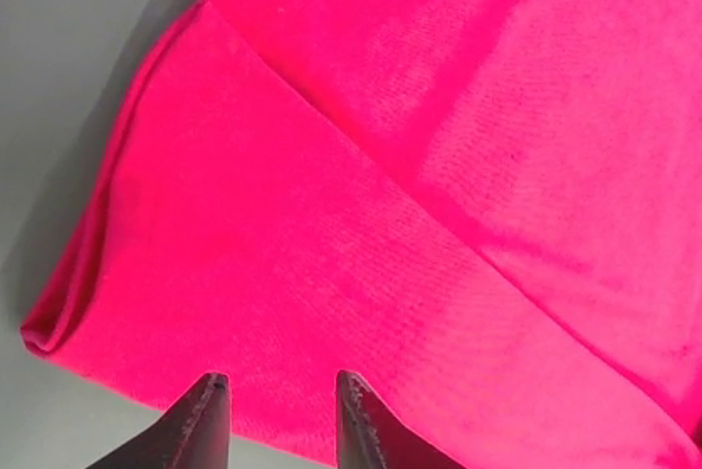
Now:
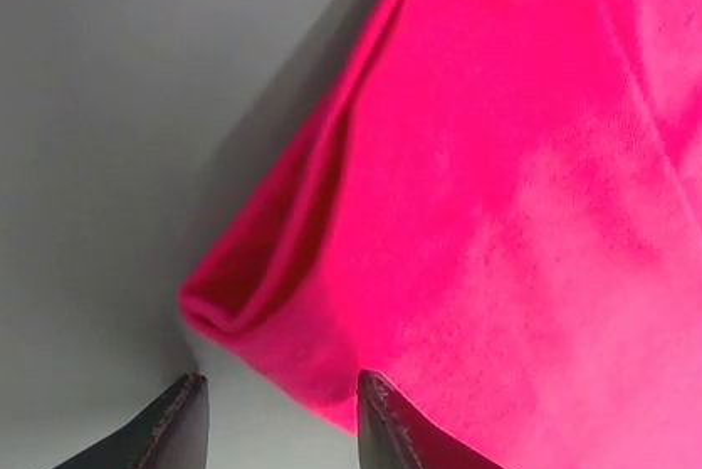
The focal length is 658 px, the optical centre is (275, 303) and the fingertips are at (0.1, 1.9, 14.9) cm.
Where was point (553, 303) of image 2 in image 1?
[342, 297]
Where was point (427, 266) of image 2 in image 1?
[213, 283]
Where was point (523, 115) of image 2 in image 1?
[259, 165]
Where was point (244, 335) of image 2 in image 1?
[58, 350]
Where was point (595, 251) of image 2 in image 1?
[364, 252]
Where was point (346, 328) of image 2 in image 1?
[150, 338]
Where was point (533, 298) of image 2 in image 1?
[318, 295]
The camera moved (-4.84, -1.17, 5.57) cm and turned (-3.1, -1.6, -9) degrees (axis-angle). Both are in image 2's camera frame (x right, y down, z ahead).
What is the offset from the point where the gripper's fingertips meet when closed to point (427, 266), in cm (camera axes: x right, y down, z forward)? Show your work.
Match in image 1: (213, 283)
Lens distortion: small
Without the rotation = (213, 283) rotated by (3.1, 1.6, 9) degrees = (238, 239)
Disparity in x = 238 − 427 = -189 px
Pixels from centre = 238 − 275 = -37 px
Depth = (focal length × move right − pixels from centre × move ahead) ÷ disparity = (658 × (-4.84) − (-37) × 5.57) ÷ (-189) = (-3184.72 − (-206.09)) ÷ (-189) = -2978.63 ÷ (-189) = 15.8 cm
Right of the camera = (x − centre x) × depth ÷ focal length = (427 − 275) × 15.8 ÷ 658 = 3.6 cm
Down from the camera = (y − centre y) × depth ÷ focal length = (266 − 303) × 15.8 ÷ 658 = -0.9 cm
Offset = (right, down, depth) − fingertips = (3.6, -0.9, 15.8) − (0.1, 1.9, 14.9) = (3.5, -2.8, 0.9) cm
Is that point where the fingertips would close? no
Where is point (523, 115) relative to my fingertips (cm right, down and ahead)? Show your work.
Match in image 1: (259, 165)
Lens distortion: small
Without the rotation = (259, 165) rotated by (3.1, 1.6, 9) degrees = (302, 128)
Disparity in x = 302 − 523 = -221 px
Pixels from centre = 302 − 275 = 27 px
Depth = (focal length × move right − pixels from centre × move ahead) ÷ disparity = (658 × (-4.84) − 27 × 5.57) ÷ (-221) = (-3184.72 − 150.39) ÷ (-221) = -3335.11 ÷ (-221) = 15.1 cm
Right of the camera = (x − centre x) × depth ÷ focal length = (523 − 275) × 15.1 ÷ 658 = 5.7 cm
Down from the camera = (y − centre y) × depth ÷ focal length = (115 − 303) × 15.1 ÷ 658 = -4.3 cm
Offset = (right, down, depth) − fingertips = (5.7, -4.3, 15.1) − (0.1, 1.9, 14.9) = (5.6, -6.2, 0.2) cm
Is that point where the fingertips would close? no
